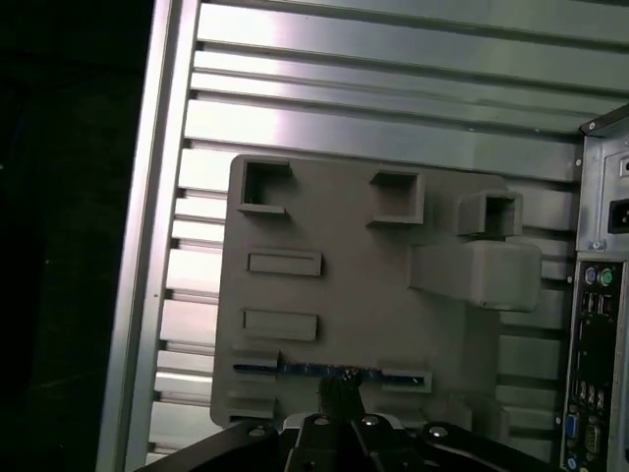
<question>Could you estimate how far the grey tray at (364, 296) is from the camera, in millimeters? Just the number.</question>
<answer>298</answer>
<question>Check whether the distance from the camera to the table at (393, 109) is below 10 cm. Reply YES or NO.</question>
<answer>NO</answer>
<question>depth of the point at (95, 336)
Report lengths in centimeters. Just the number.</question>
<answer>109.8</answer>
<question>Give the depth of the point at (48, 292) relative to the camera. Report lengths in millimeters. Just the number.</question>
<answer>1102</answer>
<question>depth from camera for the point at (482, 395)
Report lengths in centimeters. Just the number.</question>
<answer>29.5</answer>
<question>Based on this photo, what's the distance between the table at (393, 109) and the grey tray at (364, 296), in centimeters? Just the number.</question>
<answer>15.1</answer>
